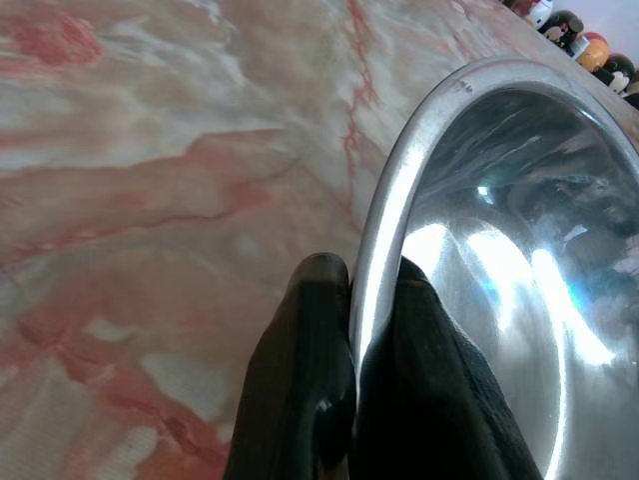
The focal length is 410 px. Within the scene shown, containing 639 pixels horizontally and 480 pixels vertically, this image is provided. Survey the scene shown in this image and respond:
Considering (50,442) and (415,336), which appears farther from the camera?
(50,442)

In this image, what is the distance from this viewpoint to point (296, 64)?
0.990 ft

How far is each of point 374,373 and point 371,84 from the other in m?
0.313

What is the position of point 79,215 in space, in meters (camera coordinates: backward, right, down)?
(-0.169, -0.102, -0.011)

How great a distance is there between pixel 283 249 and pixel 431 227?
0.087 metres

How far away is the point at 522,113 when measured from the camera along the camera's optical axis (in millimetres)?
119

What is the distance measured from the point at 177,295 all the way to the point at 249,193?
0.070 meters

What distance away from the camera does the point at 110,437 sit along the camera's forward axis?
13.4 cm

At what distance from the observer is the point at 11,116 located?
180mm

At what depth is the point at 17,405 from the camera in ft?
0.420

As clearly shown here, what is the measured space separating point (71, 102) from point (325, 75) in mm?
181

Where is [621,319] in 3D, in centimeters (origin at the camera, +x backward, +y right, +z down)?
(-16.4, 12.1, 3.1)

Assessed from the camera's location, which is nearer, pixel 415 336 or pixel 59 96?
pixel 415 336

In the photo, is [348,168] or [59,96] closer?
[59,96]

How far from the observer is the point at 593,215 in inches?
6.11

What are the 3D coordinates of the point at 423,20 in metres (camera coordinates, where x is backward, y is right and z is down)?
(-0.483, 0.122, -0.265)

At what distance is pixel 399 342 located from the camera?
6.4 centimetres

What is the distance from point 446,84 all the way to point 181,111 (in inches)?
6.93

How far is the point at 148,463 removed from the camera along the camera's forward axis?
5.32 inches

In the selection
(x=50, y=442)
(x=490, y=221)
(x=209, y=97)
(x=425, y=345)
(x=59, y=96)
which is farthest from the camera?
(x=209, y=97)

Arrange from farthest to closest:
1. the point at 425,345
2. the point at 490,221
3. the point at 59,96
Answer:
1. the point at 59,96
2. the point at 490,221
3. the point at 425,345

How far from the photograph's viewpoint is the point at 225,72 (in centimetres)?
26.1

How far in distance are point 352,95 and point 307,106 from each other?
5.3 centimetres
